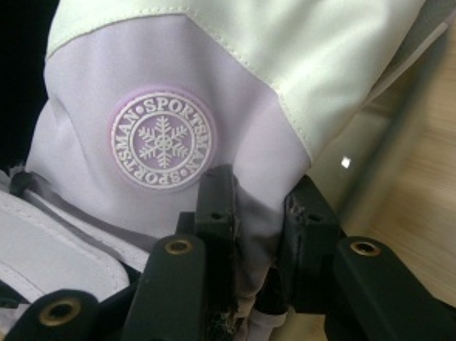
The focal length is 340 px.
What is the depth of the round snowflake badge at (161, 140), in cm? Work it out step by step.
Actual size ≈ 2.7 cm
Edges: (113, 152), (211, 128)
Size in the image = √((211 − 113)² + (152 − 128)²) = 101 px
Distance = focal length × actual size ÷ size in the image = 340 × 2.7 ÷ 101 = 9.1 cm
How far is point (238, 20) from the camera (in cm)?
8.2
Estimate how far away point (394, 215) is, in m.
0.217
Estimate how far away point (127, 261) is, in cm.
9.3
